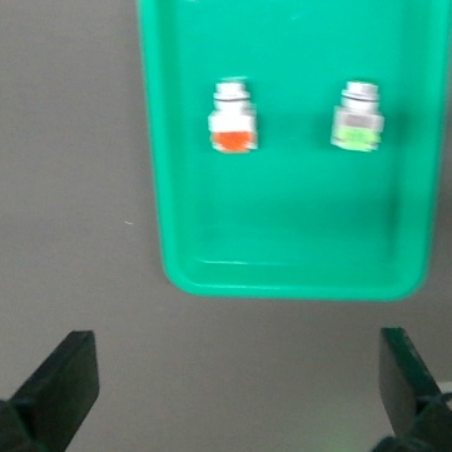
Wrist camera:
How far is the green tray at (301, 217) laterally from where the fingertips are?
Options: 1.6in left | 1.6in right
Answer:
1.6in right
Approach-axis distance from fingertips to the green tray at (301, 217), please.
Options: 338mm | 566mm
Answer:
338mm
